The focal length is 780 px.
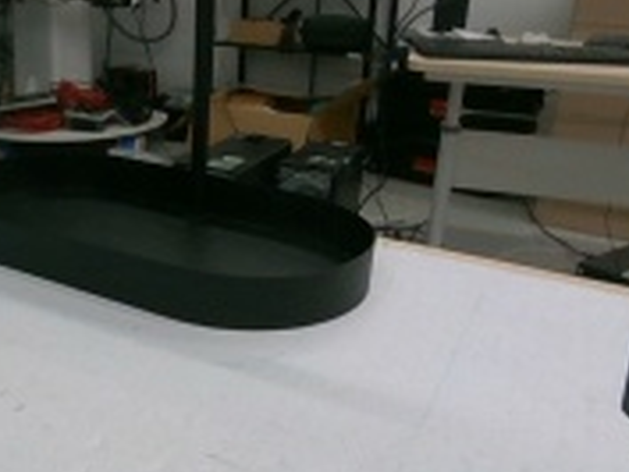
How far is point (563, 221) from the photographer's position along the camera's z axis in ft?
8.894

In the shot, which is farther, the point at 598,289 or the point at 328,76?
the point at 328,76

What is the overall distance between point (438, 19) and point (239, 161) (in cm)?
57.1

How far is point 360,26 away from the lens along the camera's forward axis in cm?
300.4

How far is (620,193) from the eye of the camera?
1.962 m

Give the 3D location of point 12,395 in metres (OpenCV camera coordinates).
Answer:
(-0.130, 0.069, 0.316)

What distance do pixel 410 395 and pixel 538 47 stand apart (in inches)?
55.29

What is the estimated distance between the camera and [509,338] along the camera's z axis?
0.418 metres

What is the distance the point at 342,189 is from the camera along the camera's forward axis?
77.78 inches

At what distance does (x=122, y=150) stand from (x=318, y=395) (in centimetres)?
280.9

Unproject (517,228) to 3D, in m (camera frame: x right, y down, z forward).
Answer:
(0.651, -0.023, 2.691)

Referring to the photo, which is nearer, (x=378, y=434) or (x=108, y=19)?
(x=378, y=434)

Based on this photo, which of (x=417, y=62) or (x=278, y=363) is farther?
(x=417, y=62)

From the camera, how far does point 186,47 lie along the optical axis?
3588 millimetres

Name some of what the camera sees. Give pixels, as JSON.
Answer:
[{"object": "tray", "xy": [161, 243]}]

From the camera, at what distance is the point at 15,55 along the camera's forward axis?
314.5cm

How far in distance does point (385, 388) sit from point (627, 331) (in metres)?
0.155

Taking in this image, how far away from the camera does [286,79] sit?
11.503ft
